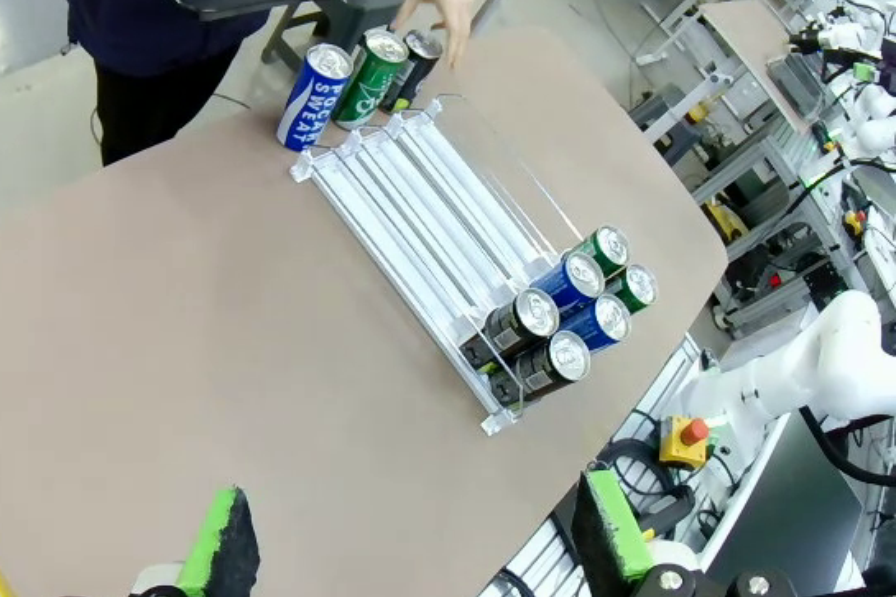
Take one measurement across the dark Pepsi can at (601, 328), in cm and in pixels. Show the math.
True span ~ 4.6 cm
Opposite edges: (587, 307), (612, 344)
Apparent span = sqrt((612 - 587)**2 + (344 - 307)**2) = 45 px
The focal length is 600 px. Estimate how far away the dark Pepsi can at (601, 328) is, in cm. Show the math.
Distance = focal length * true span / apparent span = 600 * 4.6 / 45 = 61.3 cm
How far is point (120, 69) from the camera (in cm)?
84.9
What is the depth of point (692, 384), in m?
1.000
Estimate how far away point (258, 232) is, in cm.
62.7
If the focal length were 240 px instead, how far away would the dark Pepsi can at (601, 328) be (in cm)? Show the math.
Distance = focal length * true span / apparent span = 240 * 4.6 / 45 = 24.5 cm
